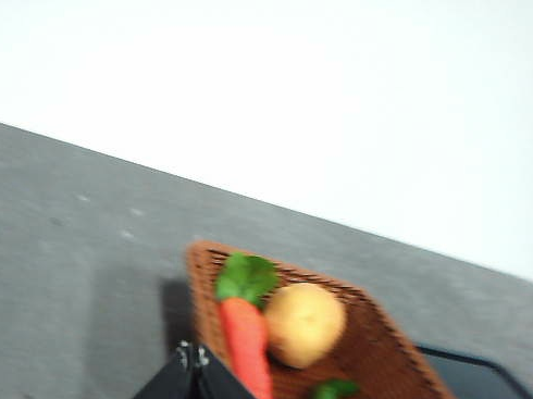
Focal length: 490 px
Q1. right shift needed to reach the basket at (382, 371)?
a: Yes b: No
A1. a

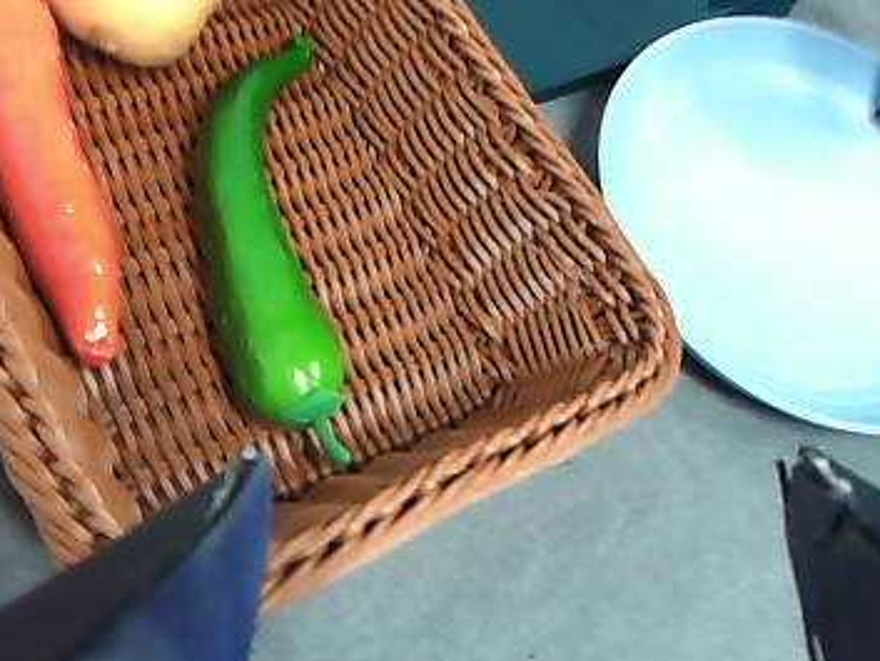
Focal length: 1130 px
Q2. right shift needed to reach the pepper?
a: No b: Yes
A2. a

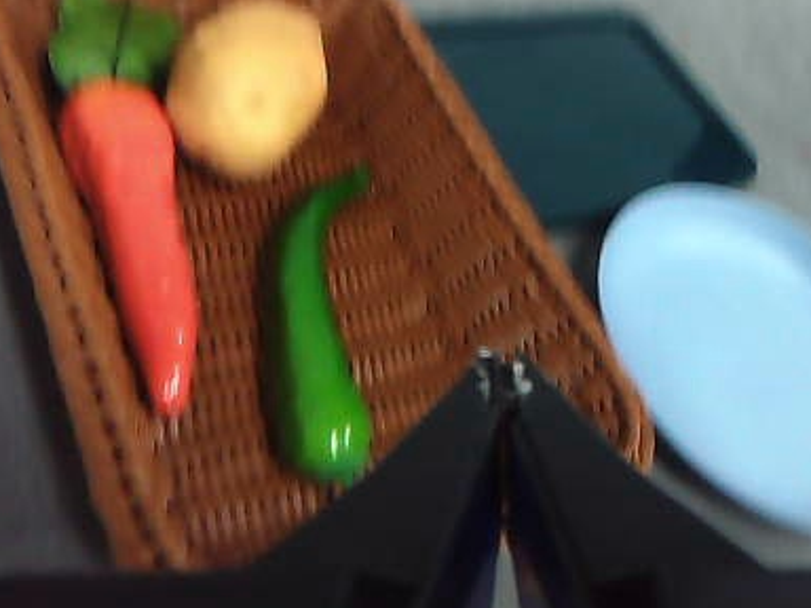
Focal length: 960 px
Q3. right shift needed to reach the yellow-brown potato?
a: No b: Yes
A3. a

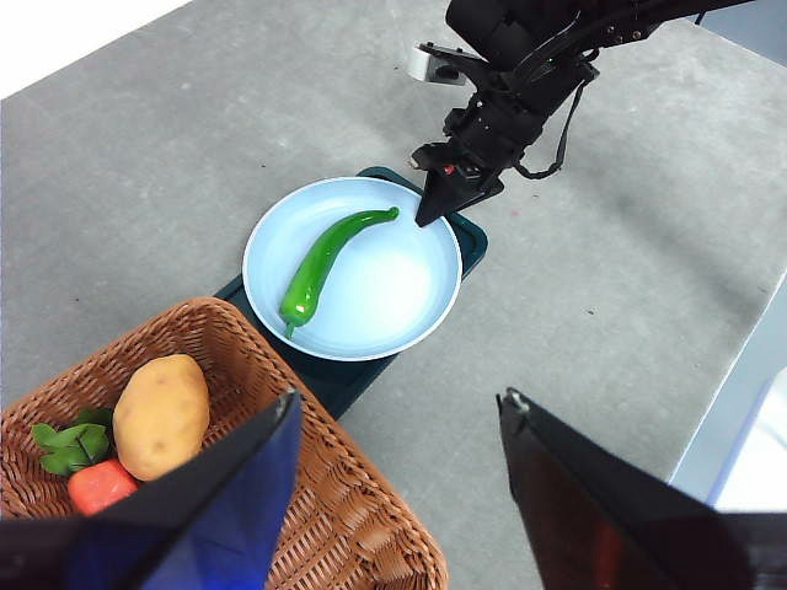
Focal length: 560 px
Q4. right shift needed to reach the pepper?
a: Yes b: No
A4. b

